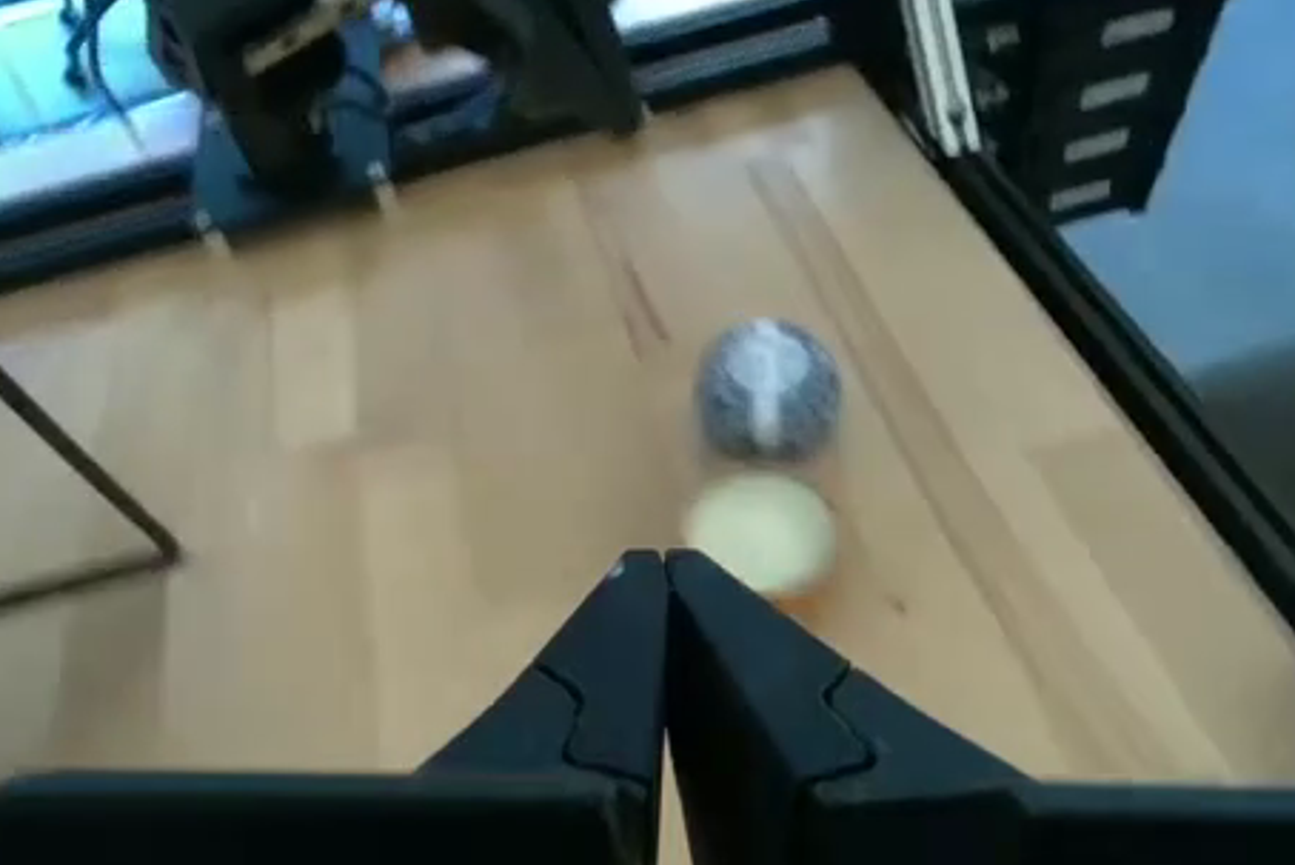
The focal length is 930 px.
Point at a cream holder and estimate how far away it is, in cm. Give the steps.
Position in the image: (757, 526)
Endpoints: (704, 485), (832, 572)
Span in the image = sqrt((832 - 704)^2 + (572 - 485)^2) = 155 px
Real span: about 5.8 cm
Depth = focal length * real span / span in the image = 930 * 5.8 / 155 = 34.8 cm
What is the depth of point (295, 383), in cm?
48.0
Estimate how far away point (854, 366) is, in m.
0.428
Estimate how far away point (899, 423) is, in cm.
40.4
